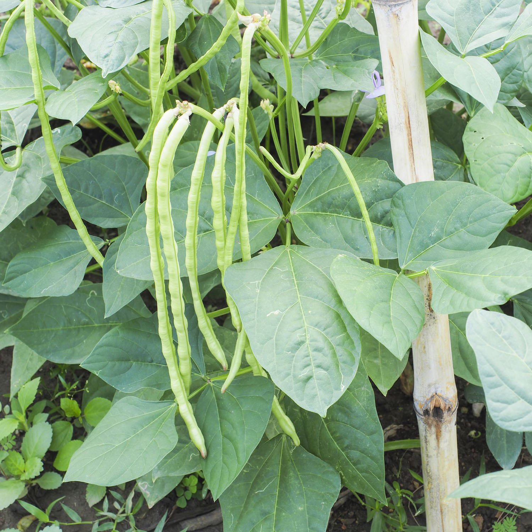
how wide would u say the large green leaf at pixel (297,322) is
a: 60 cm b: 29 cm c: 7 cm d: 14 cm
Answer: c: 7 cm
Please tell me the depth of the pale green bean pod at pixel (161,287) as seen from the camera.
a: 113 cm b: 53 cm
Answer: b: 53 cm
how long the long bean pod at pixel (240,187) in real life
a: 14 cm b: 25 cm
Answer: b: 25 cm
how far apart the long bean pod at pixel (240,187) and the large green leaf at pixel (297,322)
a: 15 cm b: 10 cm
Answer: b: 10 cm
